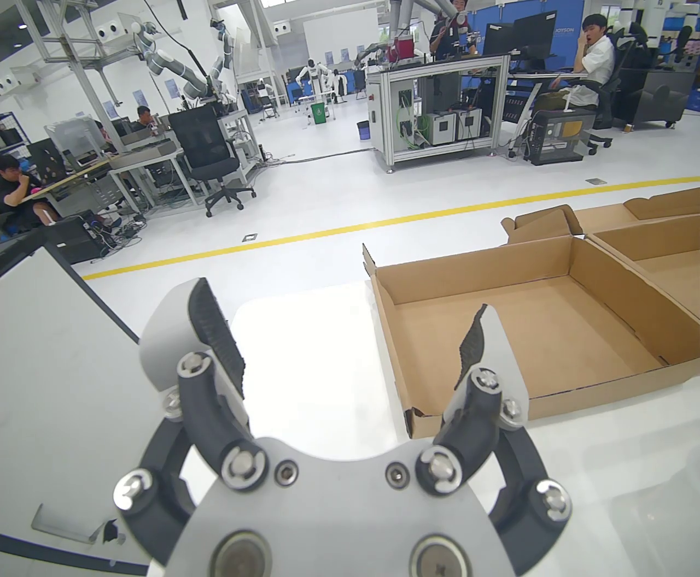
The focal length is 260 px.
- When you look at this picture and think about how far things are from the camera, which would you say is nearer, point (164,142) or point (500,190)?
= point (500,190)
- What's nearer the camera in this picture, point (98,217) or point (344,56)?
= point (98,217)
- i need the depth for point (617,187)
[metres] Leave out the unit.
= 1.95
